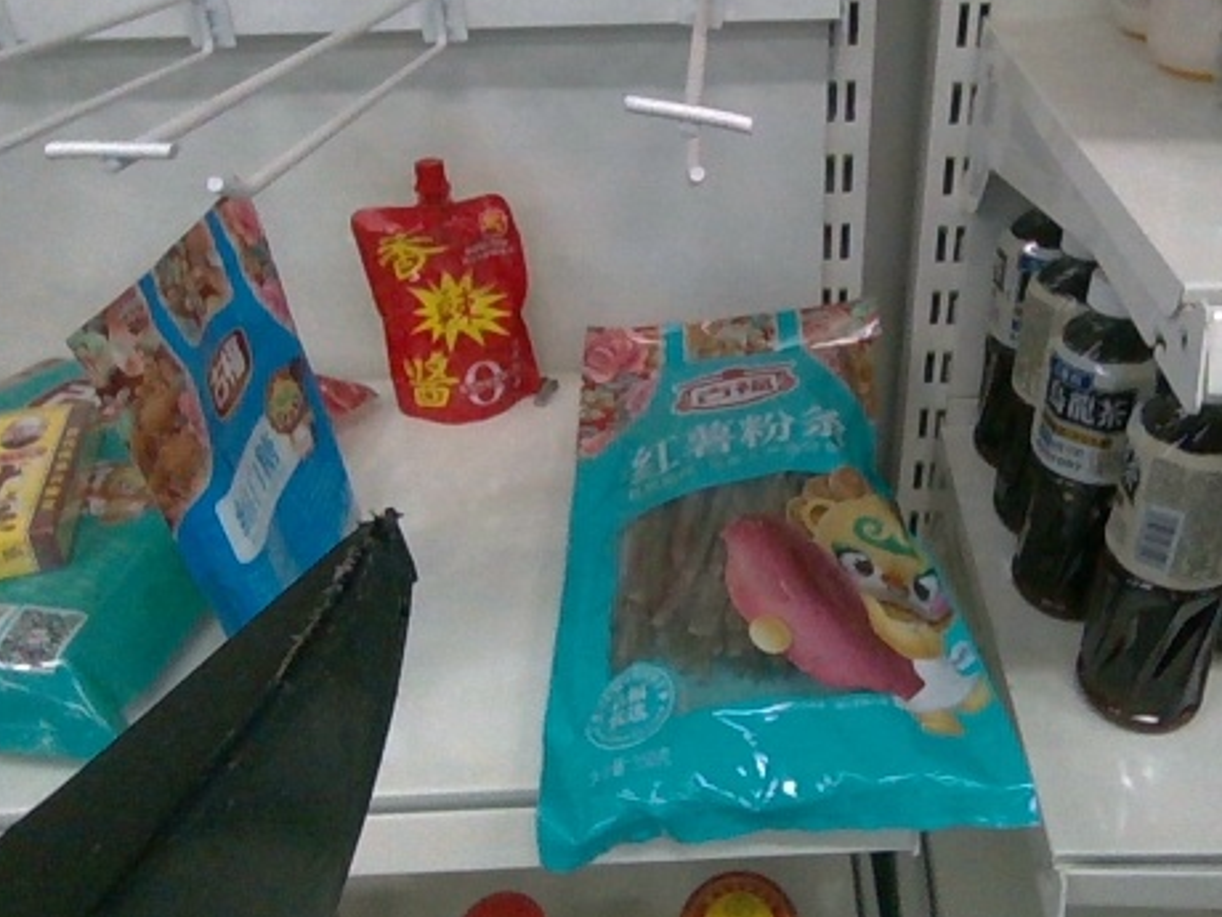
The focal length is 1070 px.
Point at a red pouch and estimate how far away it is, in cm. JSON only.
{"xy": [442, 259], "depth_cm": 65.4}
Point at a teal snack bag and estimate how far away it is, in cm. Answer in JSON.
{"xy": [35, 663], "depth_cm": 45.2}
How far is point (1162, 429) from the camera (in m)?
0.484
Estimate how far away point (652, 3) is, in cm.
60.9
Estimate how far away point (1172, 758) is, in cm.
53.2
